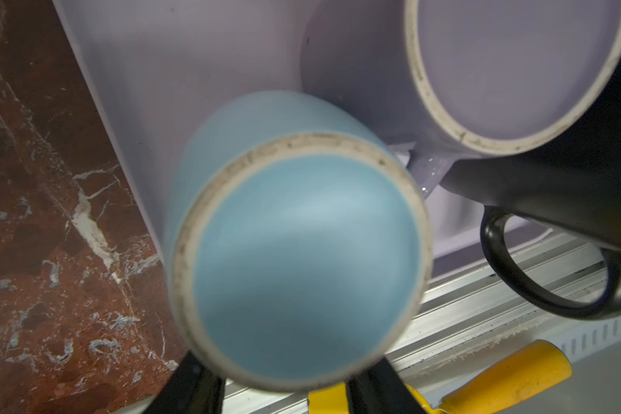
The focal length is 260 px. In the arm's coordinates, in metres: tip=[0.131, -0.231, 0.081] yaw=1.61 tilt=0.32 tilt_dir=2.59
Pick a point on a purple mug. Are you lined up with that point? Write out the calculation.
Purple mug: pixel (521, 45)
Where the gripper would land: (260, 239)
Error right in the picture ≈ 0.066 m
Error up in the picture ≈ 0.089 m
Picture right, in the arm's axes = (cos(yaw), sin(yaw)) = (cos(1.61), sin(1.61)) = (-0.039, 0.999)
Picture up, in the arm's axes = (-sin(yaw), cos(yaw)) = (-0.999, -0.039)
Move = error right × picture right + error up × picture up = 0.066 × (-0.039, 0.999) + 0.089 × (-0.999, -0.039) = (-0.091, 0.062) m
Target = tip + move = (0.131, -0.231) + (-0.091, 0.062) = (0.040, -0.169) m
Length of the move = √((-0.091)² + 0.062²) = 0.110 m
Lined up (within 0.02 m)? 0.110 ≥ 0.02, so no
